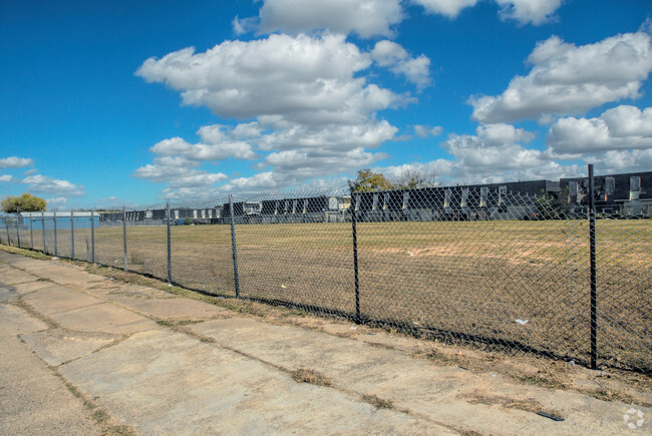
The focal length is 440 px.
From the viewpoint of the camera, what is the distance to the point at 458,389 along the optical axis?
3.92 metres

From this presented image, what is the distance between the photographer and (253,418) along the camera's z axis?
140 inches

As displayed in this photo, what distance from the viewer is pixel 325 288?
914 cm

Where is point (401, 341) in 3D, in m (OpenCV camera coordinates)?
(0.93, 1.51, 5.39)

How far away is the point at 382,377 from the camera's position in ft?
14.0

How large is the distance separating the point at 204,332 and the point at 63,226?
14627mm

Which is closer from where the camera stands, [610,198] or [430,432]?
[430,432]

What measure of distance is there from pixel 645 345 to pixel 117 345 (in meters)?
6.38

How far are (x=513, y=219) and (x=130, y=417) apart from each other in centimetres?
431

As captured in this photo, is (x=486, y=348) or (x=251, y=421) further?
(x=486, y=348)

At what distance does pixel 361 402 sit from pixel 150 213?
30.9ft

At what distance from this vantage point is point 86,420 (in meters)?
3.66

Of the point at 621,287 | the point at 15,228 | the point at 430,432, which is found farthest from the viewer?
the point at 15,228

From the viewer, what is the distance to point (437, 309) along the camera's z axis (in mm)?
6895

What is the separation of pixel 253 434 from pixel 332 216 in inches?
160

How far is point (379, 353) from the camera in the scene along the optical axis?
4965 mm

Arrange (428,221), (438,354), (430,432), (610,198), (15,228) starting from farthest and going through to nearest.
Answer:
(610,198) > (15,228) > (428,221) > (438,354) > (430,432)

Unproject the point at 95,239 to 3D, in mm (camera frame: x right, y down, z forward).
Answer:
(-7967, 729, 15242)

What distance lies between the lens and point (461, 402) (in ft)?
12.0

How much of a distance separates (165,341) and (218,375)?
1.61 metres

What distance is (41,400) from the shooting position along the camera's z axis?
4.09 m

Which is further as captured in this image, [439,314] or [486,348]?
[439,314]

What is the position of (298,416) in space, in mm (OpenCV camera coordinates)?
(-223, 1605, 3559)
